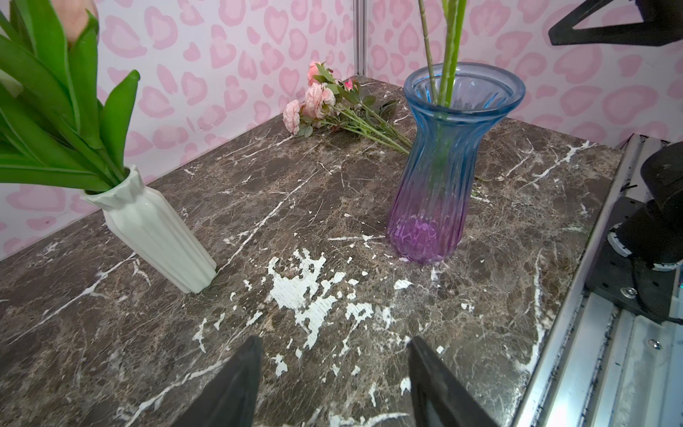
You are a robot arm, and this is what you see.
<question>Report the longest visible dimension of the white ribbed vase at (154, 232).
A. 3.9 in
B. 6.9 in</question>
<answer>B.</answer>
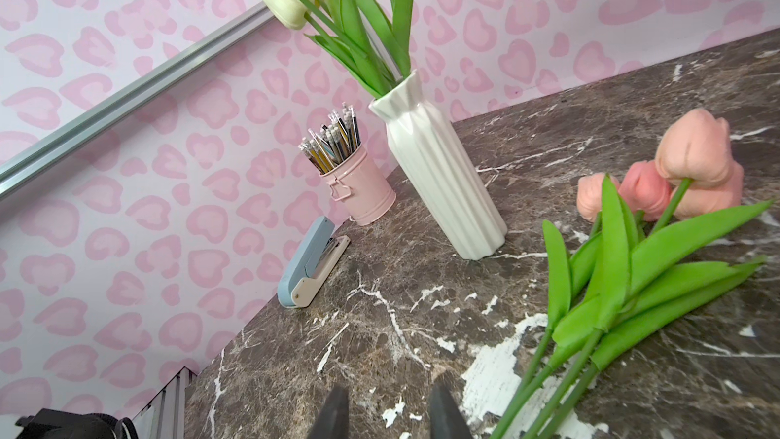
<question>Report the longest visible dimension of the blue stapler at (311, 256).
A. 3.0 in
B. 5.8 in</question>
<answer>B.</answer>
